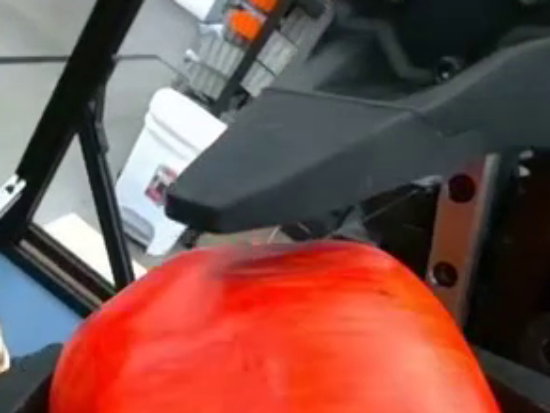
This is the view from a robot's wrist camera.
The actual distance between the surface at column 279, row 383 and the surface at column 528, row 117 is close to 6.4 cm.
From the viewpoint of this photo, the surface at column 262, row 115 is 9.5 cm away.
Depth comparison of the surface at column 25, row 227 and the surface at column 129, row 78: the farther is the surface at column 129, row 78.
